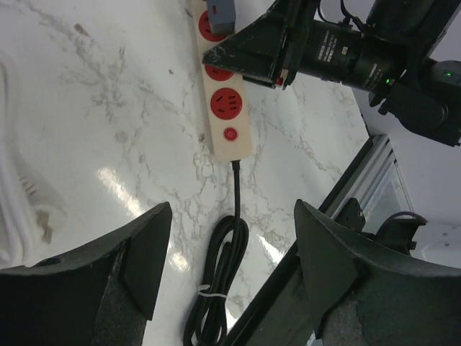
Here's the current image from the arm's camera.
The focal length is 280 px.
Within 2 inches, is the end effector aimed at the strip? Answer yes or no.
no

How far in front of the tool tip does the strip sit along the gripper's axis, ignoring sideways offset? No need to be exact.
7 inches

